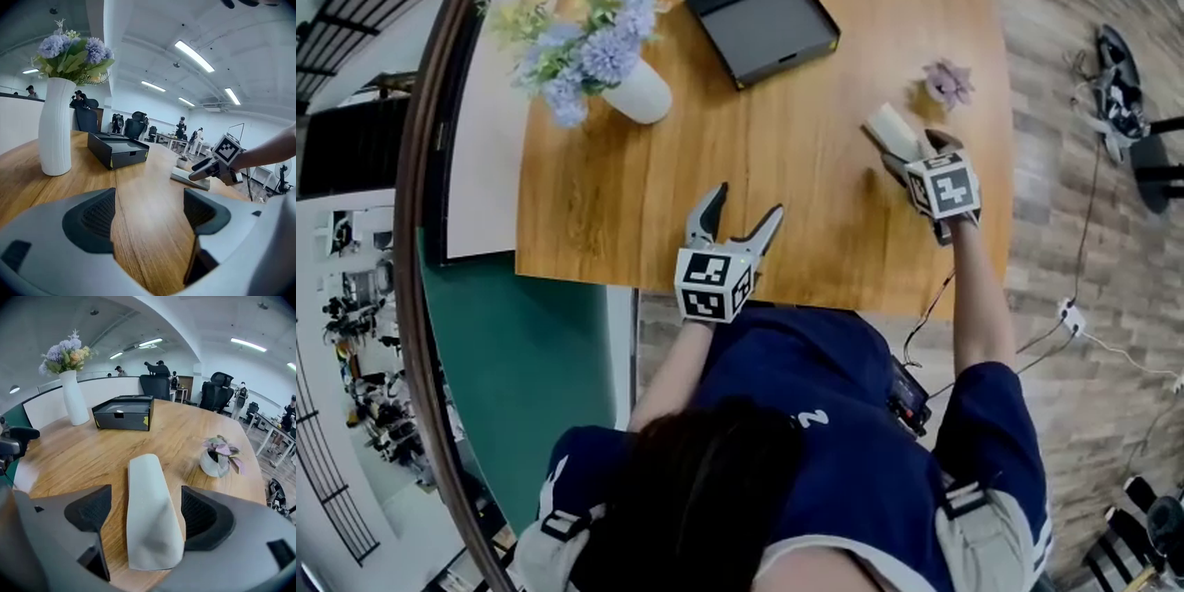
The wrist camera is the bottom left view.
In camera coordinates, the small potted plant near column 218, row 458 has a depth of 4.7 inches.
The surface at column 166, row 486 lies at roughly 5.0 inches from the camera.
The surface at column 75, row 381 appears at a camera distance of 9.8 inches.
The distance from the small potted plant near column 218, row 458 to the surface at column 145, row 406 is 11.2 inches.
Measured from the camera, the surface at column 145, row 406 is 12.4 inches away.
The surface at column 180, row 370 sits 138.5 inches from the camera.
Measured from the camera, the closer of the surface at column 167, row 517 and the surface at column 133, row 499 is the surface at column 167, row 517.
